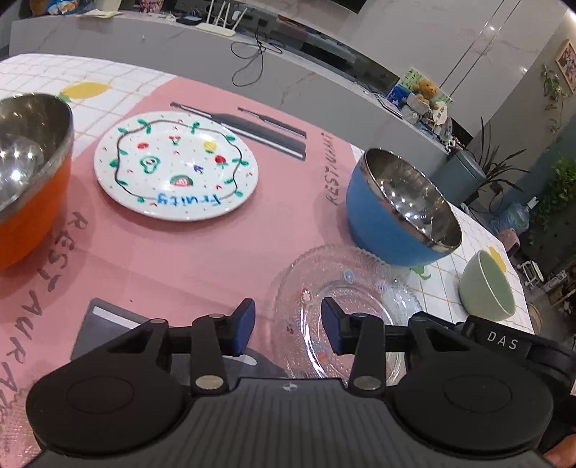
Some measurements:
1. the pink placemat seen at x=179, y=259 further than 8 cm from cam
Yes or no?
yes
